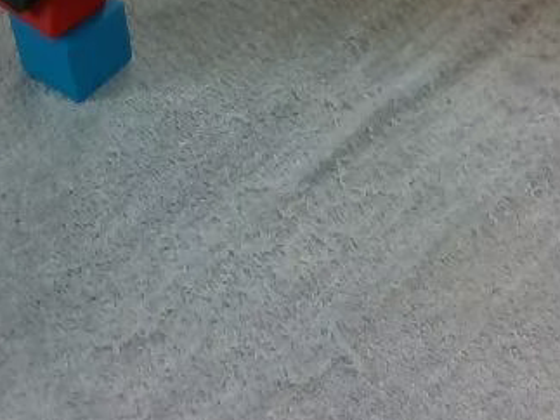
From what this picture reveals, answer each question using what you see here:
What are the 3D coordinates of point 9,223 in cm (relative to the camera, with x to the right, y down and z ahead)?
(-12.2, 0.6, 47.9)

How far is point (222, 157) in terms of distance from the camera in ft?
1.64

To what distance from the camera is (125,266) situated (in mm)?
465

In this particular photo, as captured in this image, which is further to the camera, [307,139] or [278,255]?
[307,139]

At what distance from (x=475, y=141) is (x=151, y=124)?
15.7 cm

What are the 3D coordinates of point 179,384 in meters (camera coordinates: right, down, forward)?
(-0.041, 0.071, 0.431)

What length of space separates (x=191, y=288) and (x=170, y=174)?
64 millimetres

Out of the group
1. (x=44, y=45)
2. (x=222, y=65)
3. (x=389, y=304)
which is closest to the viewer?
(x=389, y=304)

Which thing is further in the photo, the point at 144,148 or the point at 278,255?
the point at 144,148

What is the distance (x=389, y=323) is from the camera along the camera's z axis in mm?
447

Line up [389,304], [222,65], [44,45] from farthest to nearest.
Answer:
1. [222,65]
2. [44,45]
3. [389,304]

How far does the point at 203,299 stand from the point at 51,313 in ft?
0.21

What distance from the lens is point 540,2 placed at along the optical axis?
1.845 feet

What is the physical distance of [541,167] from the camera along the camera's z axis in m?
0.50

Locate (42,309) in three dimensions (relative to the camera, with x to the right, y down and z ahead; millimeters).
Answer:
(-101, 42, 452)

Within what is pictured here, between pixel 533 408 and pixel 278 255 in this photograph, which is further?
pixel 278 255

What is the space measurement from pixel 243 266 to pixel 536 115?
0.17 meters

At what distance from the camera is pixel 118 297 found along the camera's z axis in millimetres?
456

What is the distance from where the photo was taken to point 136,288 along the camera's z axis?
1.503ft

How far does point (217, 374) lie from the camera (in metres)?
0.43

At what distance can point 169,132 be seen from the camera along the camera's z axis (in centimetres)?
51.0

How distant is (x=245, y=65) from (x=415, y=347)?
179 millimetres

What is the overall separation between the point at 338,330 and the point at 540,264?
9.5 centimetres
